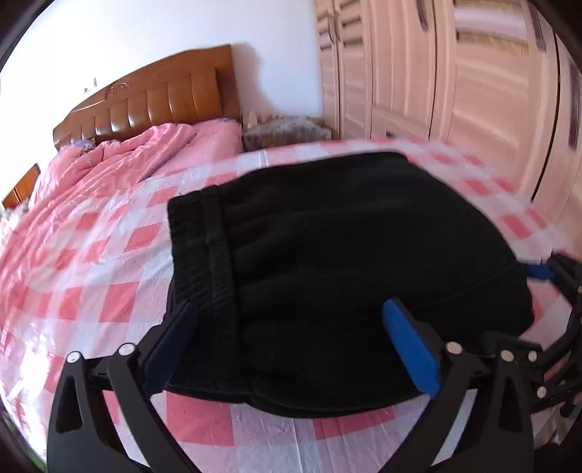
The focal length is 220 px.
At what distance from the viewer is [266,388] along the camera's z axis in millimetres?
83

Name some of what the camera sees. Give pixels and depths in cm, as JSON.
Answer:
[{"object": "pink-and-white checked sheet", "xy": [108, 254], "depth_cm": 26.2}, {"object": "black pants", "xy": [346, 237], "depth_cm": 15.2}, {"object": "furry cover", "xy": [287, 127], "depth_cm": 130.7}]

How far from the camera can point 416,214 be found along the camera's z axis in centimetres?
17.0

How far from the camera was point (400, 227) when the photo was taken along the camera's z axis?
0.159 meters

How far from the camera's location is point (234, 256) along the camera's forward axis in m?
0.140

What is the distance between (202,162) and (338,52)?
101.4 cm

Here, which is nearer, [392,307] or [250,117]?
[392,307]

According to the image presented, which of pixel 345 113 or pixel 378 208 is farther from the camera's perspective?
pixel 345 113

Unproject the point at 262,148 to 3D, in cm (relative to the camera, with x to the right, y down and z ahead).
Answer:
(-16.7, -56.7, 130.5)

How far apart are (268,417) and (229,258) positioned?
119 mm

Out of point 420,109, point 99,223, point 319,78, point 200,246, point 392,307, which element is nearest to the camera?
point 392,307

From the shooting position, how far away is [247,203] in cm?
17.8

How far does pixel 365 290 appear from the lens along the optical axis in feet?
0.385

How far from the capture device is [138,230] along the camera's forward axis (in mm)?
294

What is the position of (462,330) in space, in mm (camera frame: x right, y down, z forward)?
(106, 56, 99)

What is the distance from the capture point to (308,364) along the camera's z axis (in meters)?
0.091

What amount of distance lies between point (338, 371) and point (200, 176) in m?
0.400

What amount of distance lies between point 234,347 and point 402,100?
895mm
